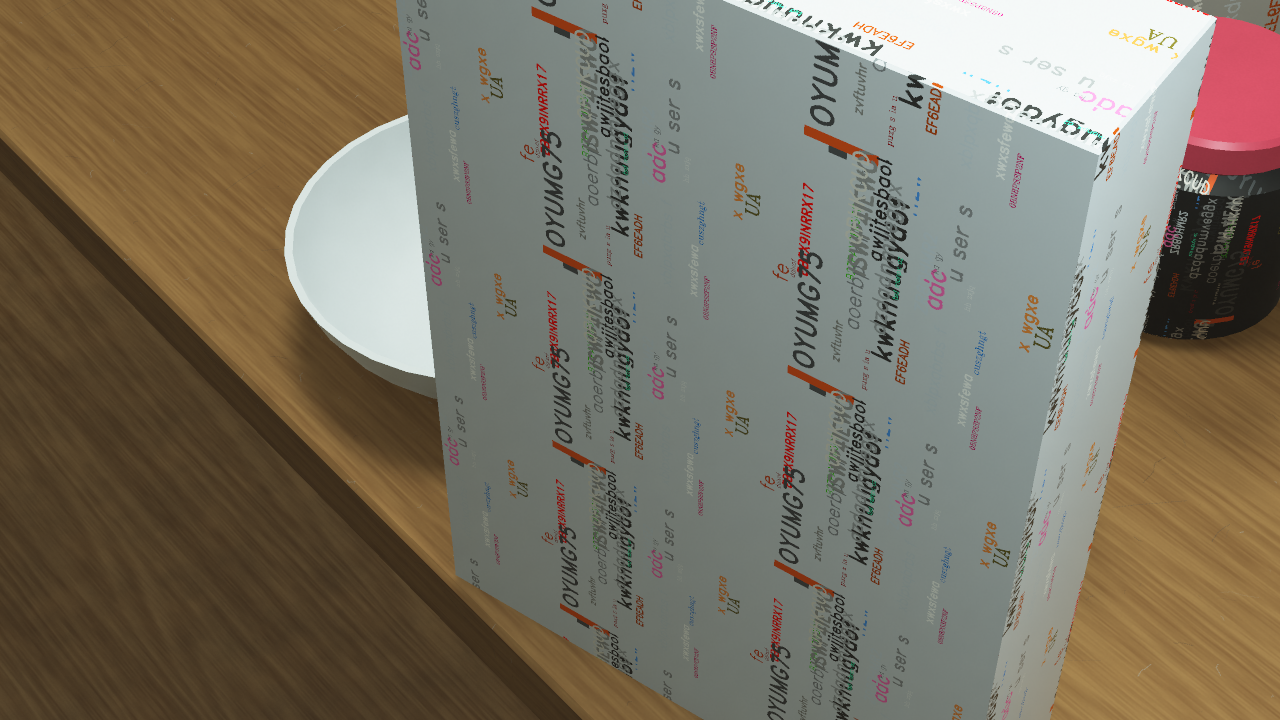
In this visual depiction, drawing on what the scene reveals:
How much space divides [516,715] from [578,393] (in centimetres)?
118.9

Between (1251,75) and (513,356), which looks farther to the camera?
(1251,75)

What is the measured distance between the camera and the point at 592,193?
54.5 cm

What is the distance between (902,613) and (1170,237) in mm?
245

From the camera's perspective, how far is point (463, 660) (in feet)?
5.891

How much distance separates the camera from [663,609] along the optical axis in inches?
25.54

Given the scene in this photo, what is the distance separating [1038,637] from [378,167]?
34.3 cm

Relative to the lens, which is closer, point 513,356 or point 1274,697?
point 513,356

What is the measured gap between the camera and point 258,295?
81.5 centimetres

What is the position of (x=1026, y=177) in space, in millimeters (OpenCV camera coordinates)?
(83, -39, 452)

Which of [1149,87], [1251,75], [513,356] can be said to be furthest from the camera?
[1251,75]

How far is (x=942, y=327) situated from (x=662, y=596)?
0.181 meters

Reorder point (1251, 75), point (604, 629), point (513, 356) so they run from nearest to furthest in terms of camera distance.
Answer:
point (513, 356) → point (604, 629) → point (1251, 75)

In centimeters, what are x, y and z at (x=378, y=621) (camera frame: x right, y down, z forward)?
(-22.8, 22.8, 182.5)

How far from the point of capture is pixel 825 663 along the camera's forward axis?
2.010ft

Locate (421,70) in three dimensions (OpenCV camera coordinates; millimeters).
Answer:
(-58, -77, 557)

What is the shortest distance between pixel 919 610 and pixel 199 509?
1430 mm

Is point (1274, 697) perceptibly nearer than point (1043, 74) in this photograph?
No

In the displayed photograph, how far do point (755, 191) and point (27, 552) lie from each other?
59.27 inches

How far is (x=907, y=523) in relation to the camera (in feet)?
1.803

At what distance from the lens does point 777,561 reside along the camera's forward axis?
596 mm

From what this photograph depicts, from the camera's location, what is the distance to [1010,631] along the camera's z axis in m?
0.560

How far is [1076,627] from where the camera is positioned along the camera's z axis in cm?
70.1
